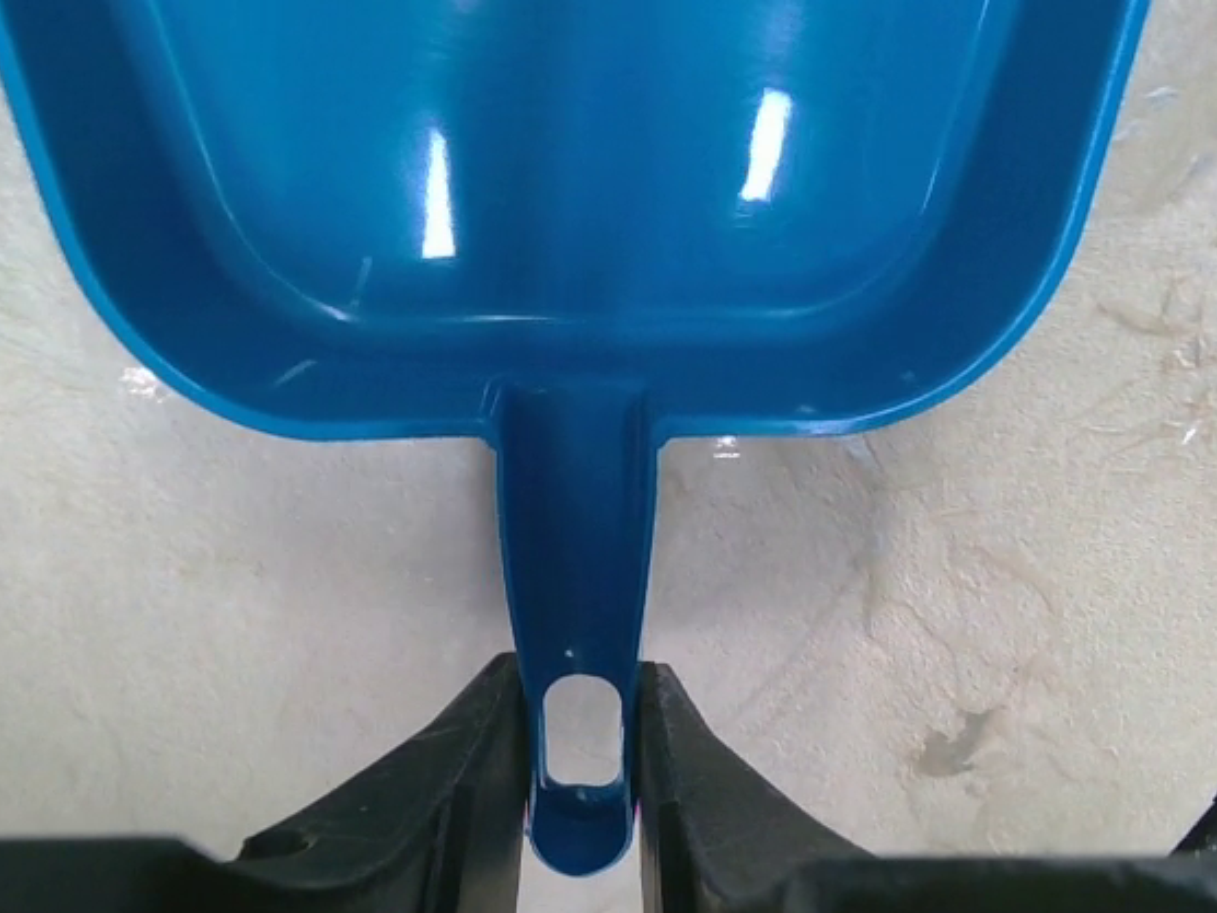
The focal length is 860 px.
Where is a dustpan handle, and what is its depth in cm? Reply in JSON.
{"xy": [576, 454], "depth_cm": 11.5}
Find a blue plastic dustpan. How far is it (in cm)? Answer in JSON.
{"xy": [576, 235], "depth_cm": 11.7}
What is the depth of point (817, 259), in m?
0.119
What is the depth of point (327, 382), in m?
0.110
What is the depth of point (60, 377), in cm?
12.8
